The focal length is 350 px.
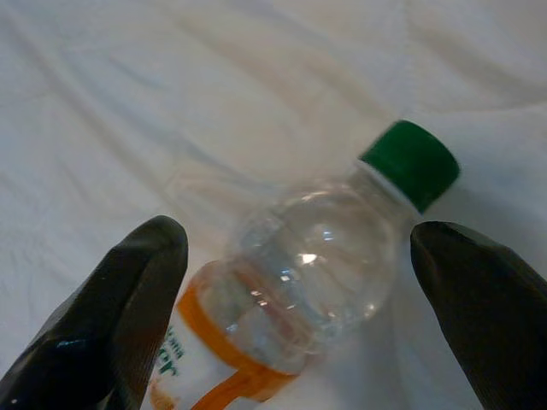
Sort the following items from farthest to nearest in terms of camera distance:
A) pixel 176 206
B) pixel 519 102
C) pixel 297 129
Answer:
pixel 176 206, pixel 297 129, pixel 519 102

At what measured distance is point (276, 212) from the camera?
147mm

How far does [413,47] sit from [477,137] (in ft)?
0.139

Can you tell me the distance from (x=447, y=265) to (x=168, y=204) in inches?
5.30

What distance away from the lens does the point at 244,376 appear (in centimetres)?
13.3

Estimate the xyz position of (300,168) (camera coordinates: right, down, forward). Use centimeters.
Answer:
(1.2, -1.4, 14.6)

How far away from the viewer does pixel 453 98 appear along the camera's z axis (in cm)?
12.3

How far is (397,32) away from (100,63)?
174mm

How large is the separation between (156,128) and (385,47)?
0.120 m

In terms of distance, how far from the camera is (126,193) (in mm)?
191

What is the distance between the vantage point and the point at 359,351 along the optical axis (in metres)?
0.130

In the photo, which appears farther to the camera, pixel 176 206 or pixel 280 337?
pixel 176 206

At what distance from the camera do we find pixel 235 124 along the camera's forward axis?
0.541 ft

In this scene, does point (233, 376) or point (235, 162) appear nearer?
point (233, 376)

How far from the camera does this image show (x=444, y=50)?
0.126 m

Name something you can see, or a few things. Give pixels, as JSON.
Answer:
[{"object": "empty clear bottle", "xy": [317, 272]}]

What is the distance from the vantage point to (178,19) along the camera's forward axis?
18.7 centimetres

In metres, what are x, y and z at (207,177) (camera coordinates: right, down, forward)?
(-0.031, -0.011, 0.169)
